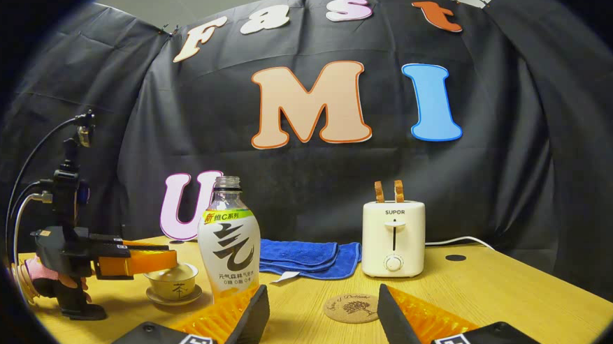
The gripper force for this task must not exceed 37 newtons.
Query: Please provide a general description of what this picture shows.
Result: The picture shows a wooden table holding a bottle, a toaster, a small cup on a saucer and a blue cloth, with gripper fingers in view and large letters on a black curtain behind.
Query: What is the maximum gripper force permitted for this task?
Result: 37 newtons
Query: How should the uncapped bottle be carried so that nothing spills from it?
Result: Upright, with a gentle grip.
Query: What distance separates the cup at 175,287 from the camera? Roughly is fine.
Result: ~0.22 m
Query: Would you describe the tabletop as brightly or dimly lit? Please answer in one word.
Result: Brightly
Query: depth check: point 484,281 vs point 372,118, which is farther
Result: point 372,118
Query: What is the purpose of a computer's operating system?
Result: It manages the computer's hardware and allows other programs to run.
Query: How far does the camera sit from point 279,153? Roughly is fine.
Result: ~0.70 m
